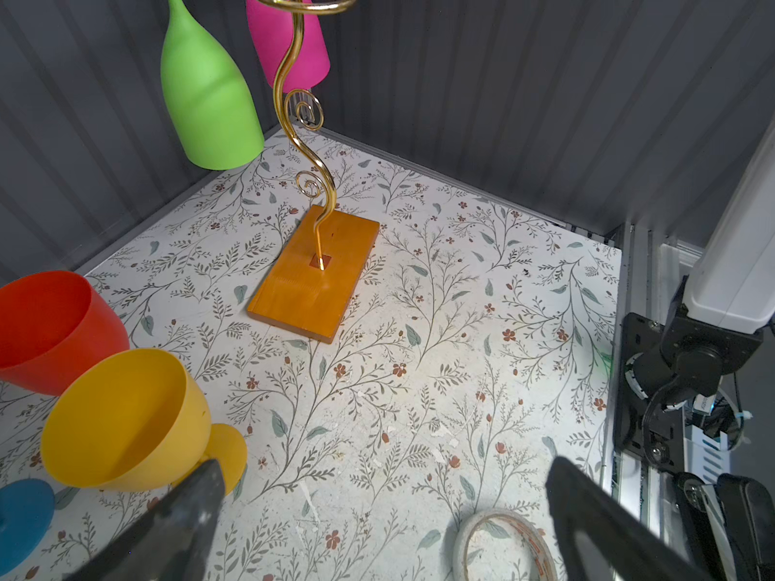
If this image were split down the middle into two tiles, which tile would lack the yellow plastic goblet, right or left?
=> Right
In normalised coordinates running from -1 at the right edge to +1 at the left edge, is the yellow plastic goblet's horizontal coordinate negative or positive?
=> Positive
